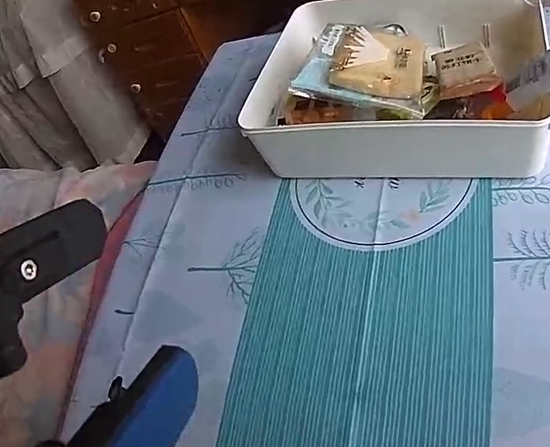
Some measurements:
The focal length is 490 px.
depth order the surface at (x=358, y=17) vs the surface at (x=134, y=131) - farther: surface at (x=134, y=131)
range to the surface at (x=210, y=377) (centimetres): 43.5
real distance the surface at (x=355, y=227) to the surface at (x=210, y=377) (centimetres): 20.1
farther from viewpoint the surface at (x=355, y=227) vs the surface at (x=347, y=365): surface at (x=355, y=227)
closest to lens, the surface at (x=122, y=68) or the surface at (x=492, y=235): surface at (x=492, y=235)
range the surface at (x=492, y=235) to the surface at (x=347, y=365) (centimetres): 17.5
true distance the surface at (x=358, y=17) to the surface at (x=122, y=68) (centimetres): 111.4
